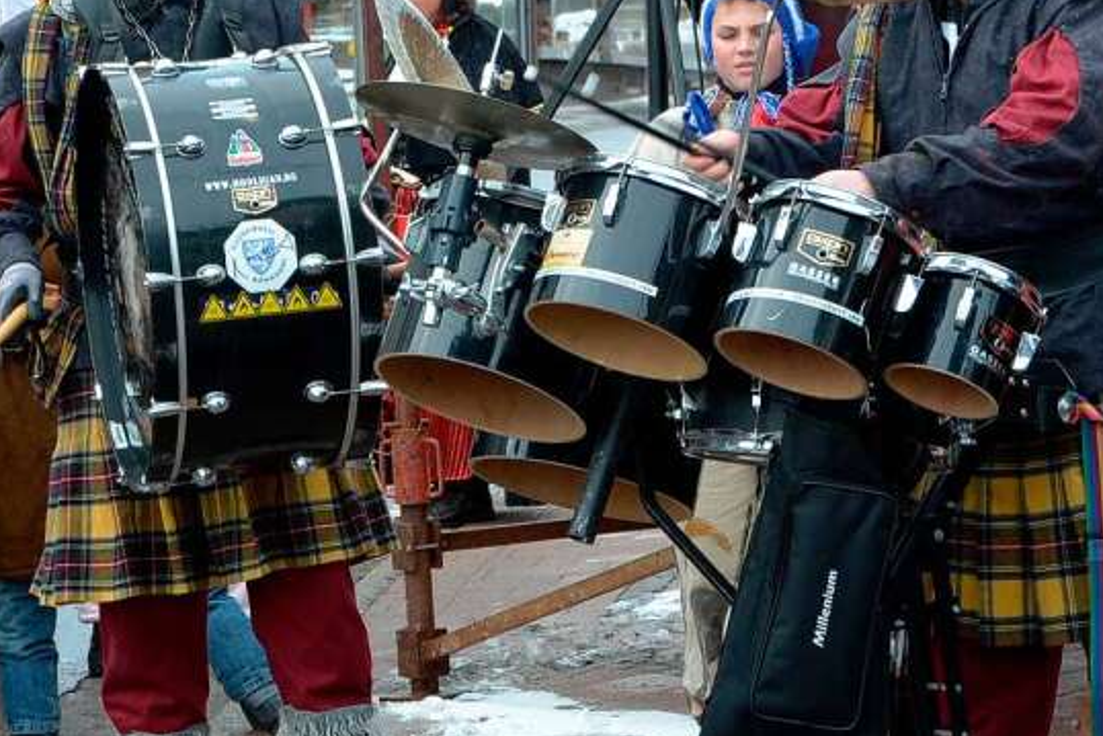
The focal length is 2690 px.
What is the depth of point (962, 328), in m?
3.992
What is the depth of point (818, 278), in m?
3.957
